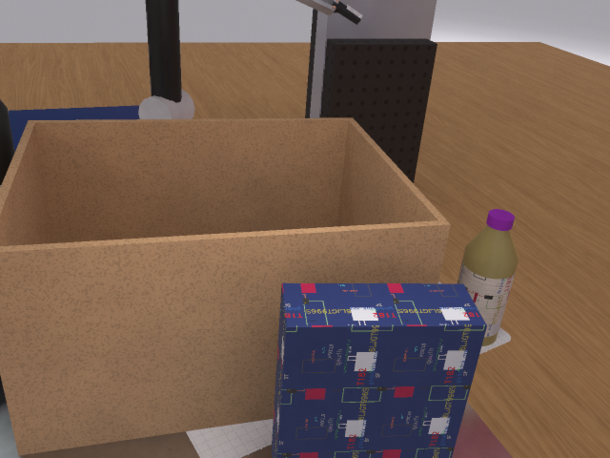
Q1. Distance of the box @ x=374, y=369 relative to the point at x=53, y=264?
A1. Around 0.267 m.

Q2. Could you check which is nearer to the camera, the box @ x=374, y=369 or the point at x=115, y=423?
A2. The box @ x=374, y=369.

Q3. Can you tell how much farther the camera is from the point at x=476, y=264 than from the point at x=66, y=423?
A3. Around 0.143 m.

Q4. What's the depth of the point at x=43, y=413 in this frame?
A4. Around 0.557 m.

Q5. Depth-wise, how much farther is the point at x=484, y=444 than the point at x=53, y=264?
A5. Around 0.133 m.

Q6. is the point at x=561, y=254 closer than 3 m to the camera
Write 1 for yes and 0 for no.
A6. 1

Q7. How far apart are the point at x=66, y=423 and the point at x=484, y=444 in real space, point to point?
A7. Around 0.411 m.

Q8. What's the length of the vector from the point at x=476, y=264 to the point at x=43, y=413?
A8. Around 0.481 m.

